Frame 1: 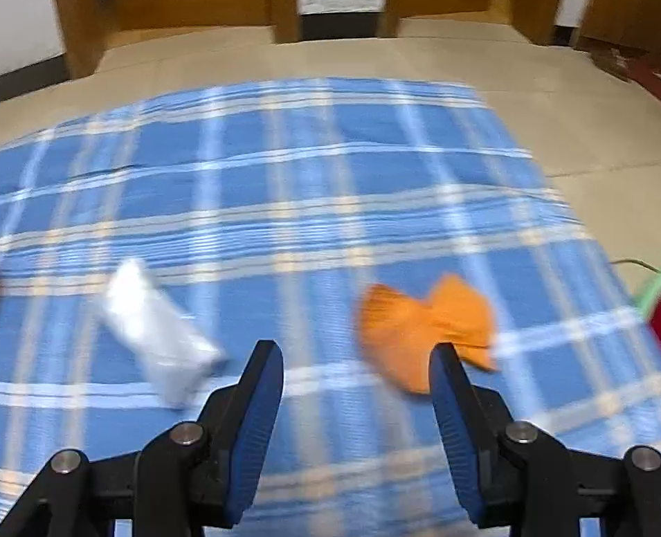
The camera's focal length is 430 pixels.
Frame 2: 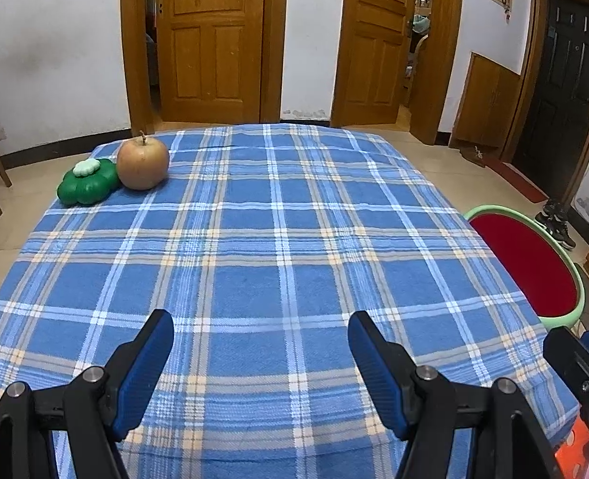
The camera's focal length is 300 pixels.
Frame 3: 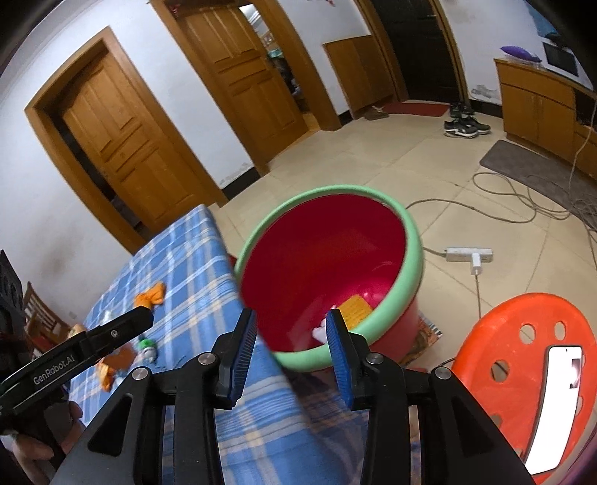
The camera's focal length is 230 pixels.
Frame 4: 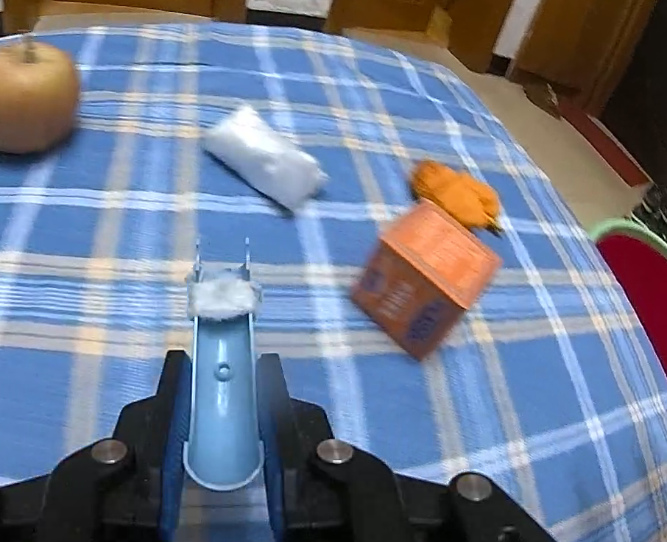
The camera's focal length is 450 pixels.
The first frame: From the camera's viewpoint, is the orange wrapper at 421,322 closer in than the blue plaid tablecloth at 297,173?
Yep

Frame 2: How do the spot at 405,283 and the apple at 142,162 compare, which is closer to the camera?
The spot at 405,283

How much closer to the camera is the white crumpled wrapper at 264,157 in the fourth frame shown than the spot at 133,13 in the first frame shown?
1375 mm

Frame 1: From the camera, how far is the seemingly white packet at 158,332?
Roughly 174 mm

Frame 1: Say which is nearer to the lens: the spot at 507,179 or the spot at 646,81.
The spot at 507,179

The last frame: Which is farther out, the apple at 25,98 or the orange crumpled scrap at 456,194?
The orange crumpled scrap

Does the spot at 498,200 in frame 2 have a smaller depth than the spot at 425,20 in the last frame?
Yep

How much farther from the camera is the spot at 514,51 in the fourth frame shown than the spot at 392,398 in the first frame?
1998 mm

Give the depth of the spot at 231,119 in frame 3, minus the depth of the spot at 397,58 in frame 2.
-502 mm

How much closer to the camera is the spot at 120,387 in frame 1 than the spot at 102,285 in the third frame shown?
1444 mm

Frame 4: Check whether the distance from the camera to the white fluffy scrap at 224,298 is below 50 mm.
Nope

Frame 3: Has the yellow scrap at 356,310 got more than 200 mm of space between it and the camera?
Yep

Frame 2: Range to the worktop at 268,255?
Roughly 267 mm

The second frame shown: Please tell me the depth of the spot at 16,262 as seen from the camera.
Roughly 207 mm

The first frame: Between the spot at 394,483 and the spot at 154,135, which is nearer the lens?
The spot at 394,483

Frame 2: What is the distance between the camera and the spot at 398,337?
Roughly 213 mm

